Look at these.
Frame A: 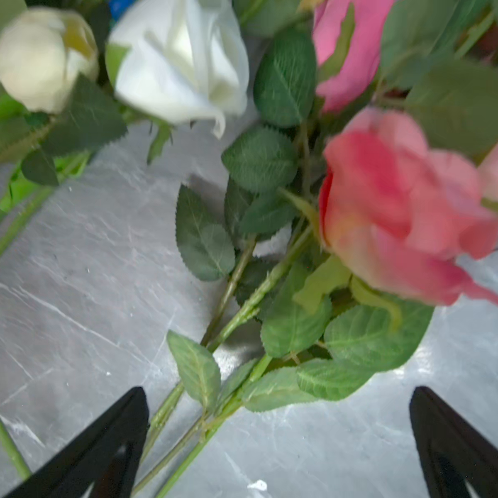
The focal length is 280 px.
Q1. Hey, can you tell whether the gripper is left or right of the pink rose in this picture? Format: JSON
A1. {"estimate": "left"}

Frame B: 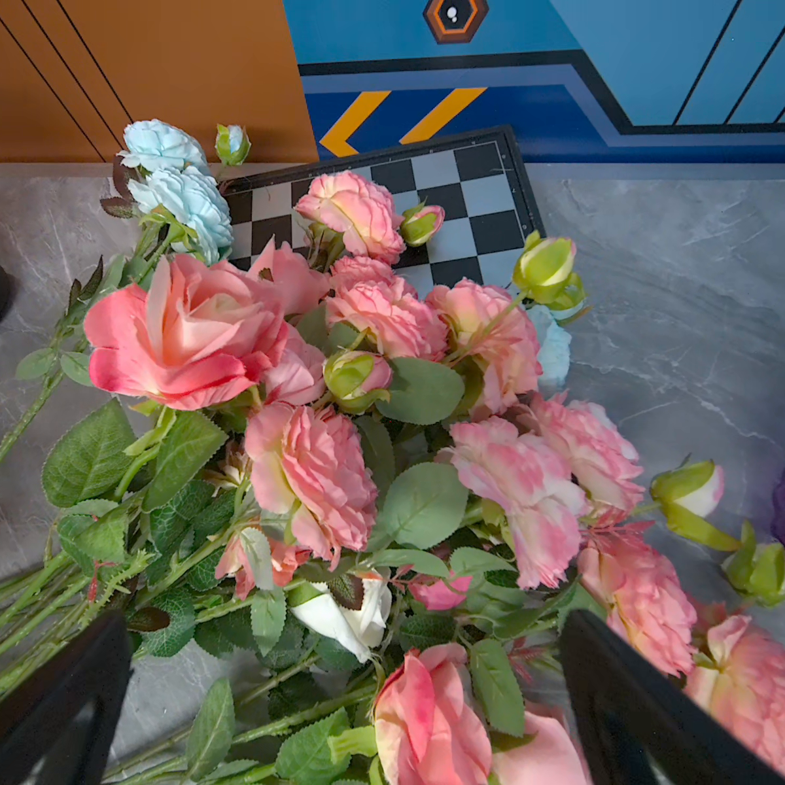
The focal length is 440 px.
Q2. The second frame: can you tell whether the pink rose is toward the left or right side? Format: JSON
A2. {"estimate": "left"}

